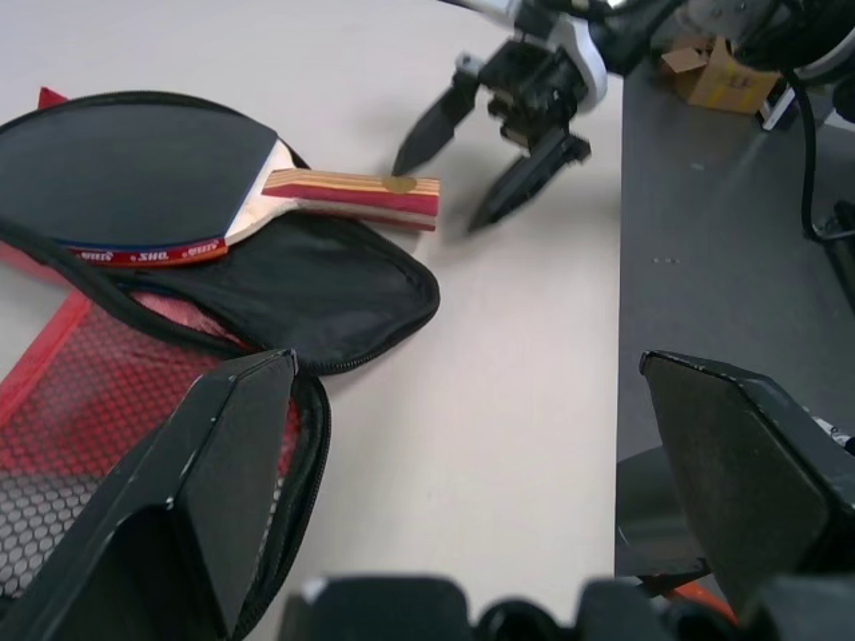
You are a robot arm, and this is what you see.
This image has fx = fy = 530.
Should someone behind the camera, looking the same way, grab the table tennis paddle with their left or right hand if they want to reach across their body?
Answer: right
In a mirror-image copy of the picture, is the wooden paddle handle farther right than the table tennis paddle?
Answer: no
